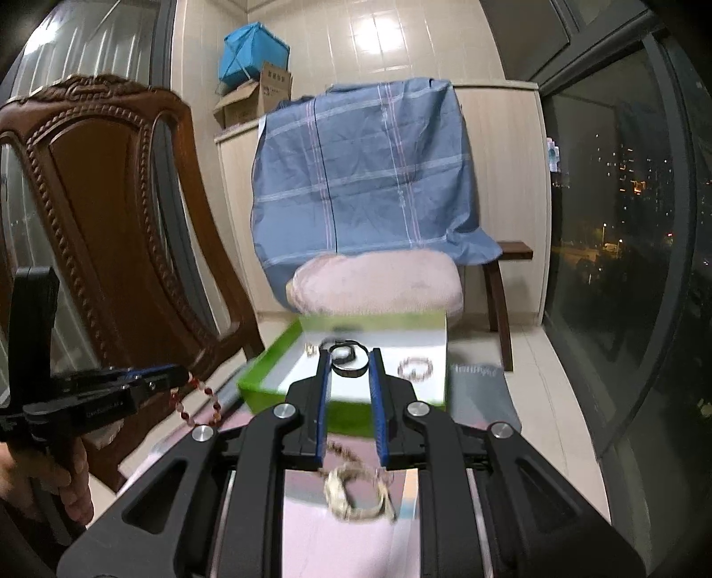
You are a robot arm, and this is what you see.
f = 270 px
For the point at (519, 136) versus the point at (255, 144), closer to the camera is the point at (519, 136).
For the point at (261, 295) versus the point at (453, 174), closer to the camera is the point at (453, 174).
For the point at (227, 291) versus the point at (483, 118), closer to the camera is the point at (227, 291).
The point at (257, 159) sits 108 cm from the camera.
